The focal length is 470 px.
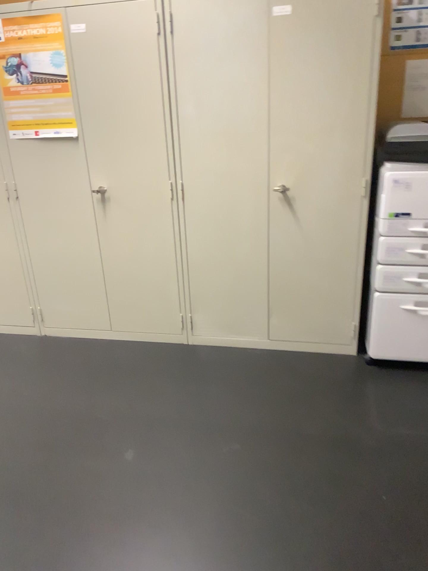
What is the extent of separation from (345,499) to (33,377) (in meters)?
1.75

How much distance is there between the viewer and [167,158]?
253 cm

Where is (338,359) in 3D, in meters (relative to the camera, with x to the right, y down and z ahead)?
(0.71, 0.45, 2.68)

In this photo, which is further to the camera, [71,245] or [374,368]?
[71,245]

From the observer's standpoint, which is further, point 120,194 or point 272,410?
point 120,194

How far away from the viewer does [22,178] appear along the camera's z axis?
2760 millimetres

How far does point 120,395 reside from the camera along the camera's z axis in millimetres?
2418

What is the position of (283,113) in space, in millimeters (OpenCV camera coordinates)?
(346, -817, 2332)

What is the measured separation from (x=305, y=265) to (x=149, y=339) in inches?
42.7

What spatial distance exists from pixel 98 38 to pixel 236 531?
2309 millimetres

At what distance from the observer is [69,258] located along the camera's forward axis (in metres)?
2.88

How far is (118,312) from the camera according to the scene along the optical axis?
2957 mm

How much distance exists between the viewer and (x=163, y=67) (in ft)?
7.74

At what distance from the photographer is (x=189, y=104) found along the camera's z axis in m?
2.40

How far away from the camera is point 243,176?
8.17 feet

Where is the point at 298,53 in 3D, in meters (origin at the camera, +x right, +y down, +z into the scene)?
(0.40, -1.06, 2.21)

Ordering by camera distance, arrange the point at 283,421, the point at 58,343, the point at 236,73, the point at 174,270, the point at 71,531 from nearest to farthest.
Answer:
the point at 71,531
the point at 283,421
the point at 236,73
the point at 174,270
the point at 58,343

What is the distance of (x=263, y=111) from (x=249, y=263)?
0.81m

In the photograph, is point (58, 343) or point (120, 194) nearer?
point (120, 194)

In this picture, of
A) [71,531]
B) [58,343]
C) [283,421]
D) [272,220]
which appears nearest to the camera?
[71,531]

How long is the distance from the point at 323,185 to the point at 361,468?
4.42ft

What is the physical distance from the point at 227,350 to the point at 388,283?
3.26 feet

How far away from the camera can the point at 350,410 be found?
2.22 m
